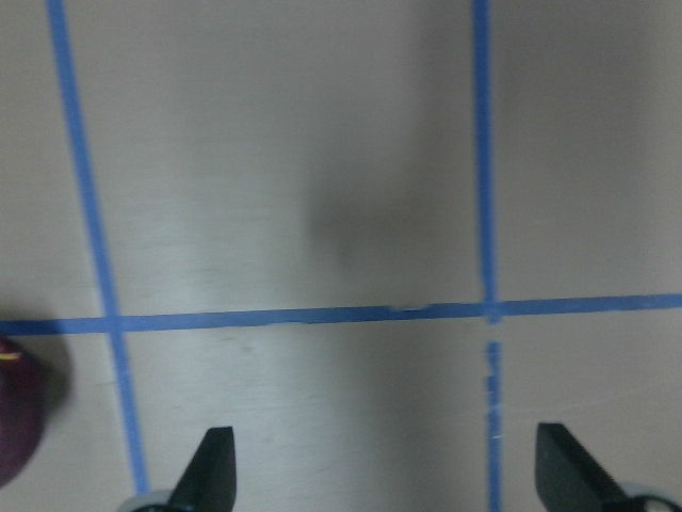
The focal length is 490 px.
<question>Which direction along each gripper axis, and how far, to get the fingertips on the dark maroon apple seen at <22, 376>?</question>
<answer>20.8 cm to the left, then 3.0 cm down, then 13.4 cm forward</answer>
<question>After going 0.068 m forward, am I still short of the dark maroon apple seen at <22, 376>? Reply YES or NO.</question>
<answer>YES</answer>
